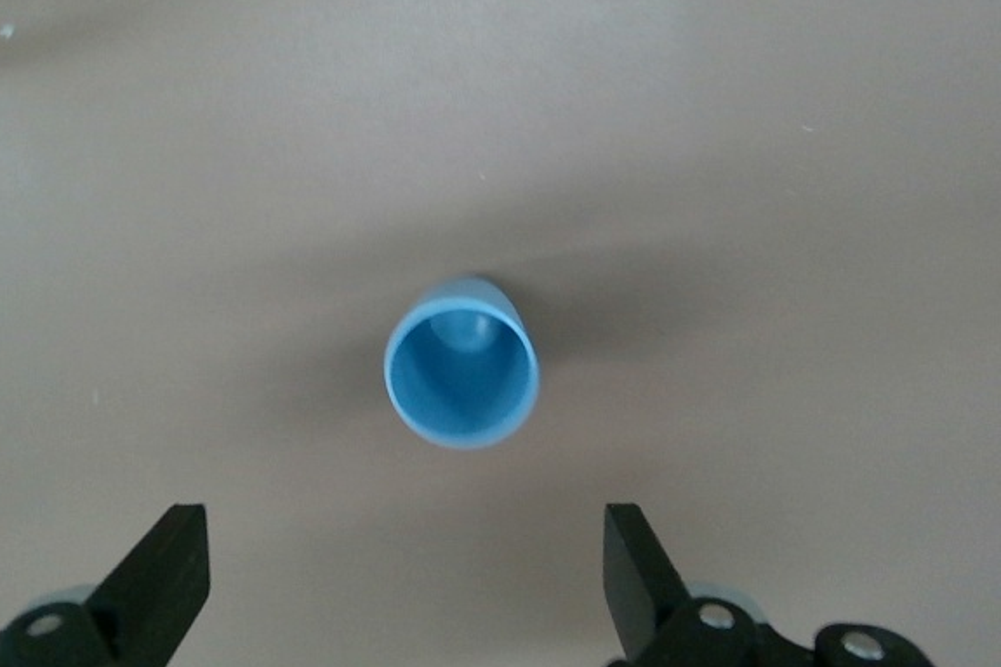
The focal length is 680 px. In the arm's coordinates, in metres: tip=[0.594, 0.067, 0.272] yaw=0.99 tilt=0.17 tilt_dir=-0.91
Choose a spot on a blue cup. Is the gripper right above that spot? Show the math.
Blue cup: pixel (457, 360)
Spot straight below the gripper: (457, 254)
Offset right in the image ≈ -0.001 m
Offset up in the image ≈ -0.068 m
Image right, in the arm's axes = (cos(yaw), sin(yaw)) = (cos(0.99), sin(0.99)) = (0.549, 0.836)
Image up, in the arm's axes = (-sin(yaw), cos(yaw)) = (-0.836, 0.549)
Move = offset right × image right + offset up × image up = -0.001 × (0.549, 0.836) + (-0.068) × (-0.836, 0.549) = (0.056, -0.038) m
Goal = tip + move = (0.594, 0.067) + (0.056, -0.038) = (0.650, 0.029) m
Length of the move = √(0.056² + (-0.038)²) = 0.068 m
Lined up (within 0.02 m)? 0.068 ≥ 0.02, so no
